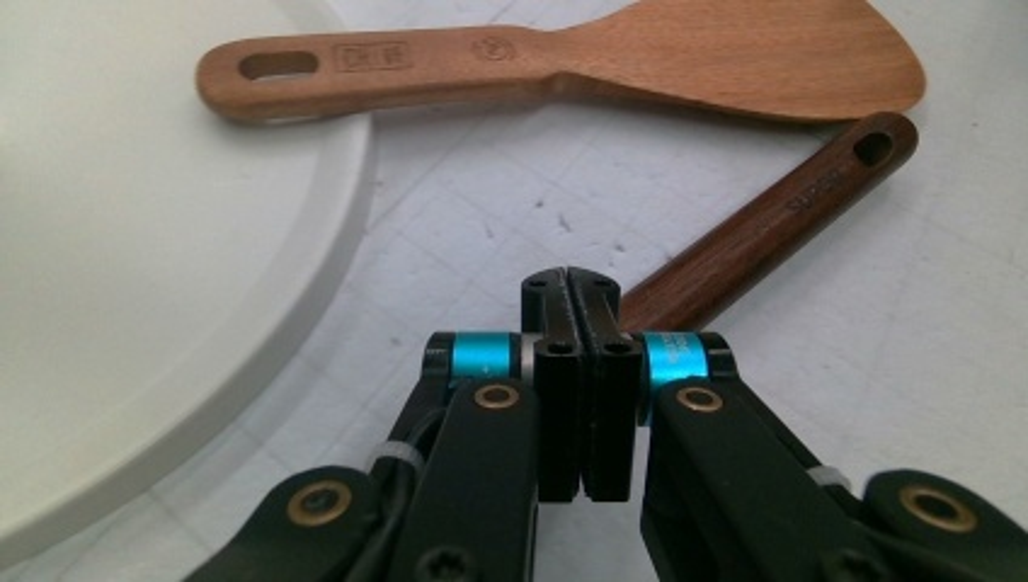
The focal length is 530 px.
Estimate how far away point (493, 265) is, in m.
0.136
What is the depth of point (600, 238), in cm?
14.2
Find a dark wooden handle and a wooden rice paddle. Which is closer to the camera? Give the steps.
Dark wooden handle: at (711, 272), depth ≈ 12.2 cm
Wooden rice paddle: at (779, 59), depth ≈ 16.8 cm
Compare the depths: 12.2 < 16.8
Answer: dark wooden handle
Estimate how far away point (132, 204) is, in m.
0.125
